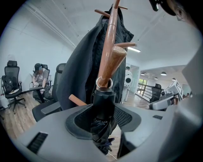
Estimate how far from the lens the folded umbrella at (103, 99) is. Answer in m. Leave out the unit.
0.09
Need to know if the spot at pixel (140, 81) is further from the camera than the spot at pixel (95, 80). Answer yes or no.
yes
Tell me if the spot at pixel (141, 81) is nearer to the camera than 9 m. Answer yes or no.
yes
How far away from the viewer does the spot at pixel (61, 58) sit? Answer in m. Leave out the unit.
2.37
